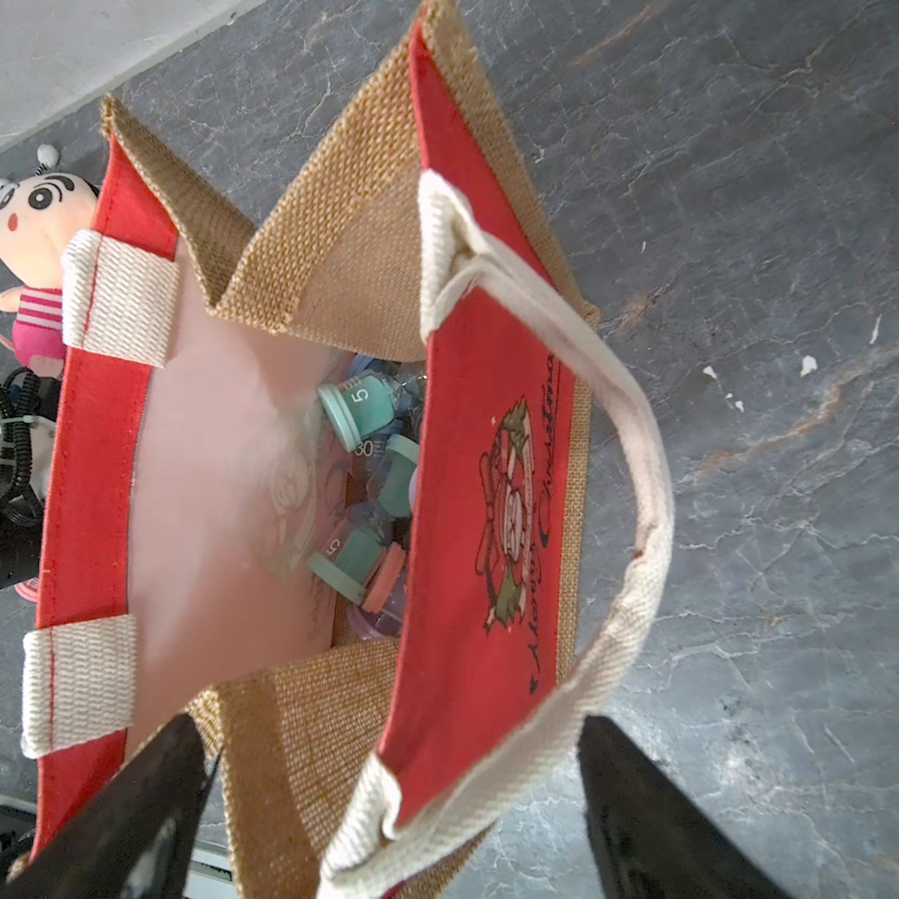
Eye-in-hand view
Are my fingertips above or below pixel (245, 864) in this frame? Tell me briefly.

In the frame, the fingertips are above pixel (245, 864).

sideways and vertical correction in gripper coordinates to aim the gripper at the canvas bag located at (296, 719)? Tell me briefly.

It's 0.036 m to the left and 0.064 m down.

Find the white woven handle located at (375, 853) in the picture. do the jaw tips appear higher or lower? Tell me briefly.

In the picture, the jaw tips appear higher than the white woven handle located at (375, 853).

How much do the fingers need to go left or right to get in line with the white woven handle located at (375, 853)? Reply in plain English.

0.006 m to the left to line up with the white woven handle located at (375, 853).

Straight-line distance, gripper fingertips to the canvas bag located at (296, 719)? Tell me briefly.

Around 0.090 m to the canvas bag located at (296, 719).

